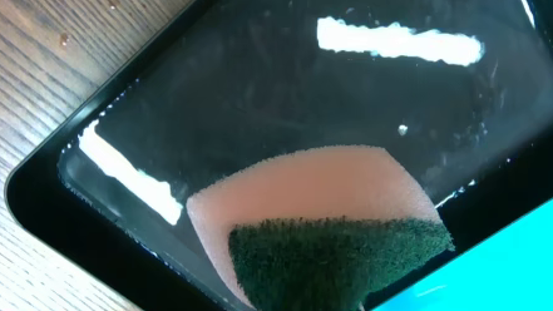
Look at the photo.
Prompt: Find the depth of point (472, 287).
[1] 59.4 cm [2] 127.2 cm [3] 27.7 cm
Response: 3

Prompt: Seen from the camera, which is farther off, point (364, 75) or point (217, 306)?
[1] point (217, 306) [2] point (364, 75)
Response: 1

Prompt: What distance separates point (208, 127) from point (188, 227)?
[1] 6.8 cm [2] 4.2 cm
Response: 1

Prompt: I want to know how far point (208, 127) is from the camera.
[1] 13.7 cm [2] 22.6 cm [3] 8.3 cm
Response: 2

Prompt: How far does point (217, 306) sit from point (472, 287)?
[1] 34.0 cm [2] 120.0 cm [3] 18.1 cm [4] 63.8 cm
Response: 3

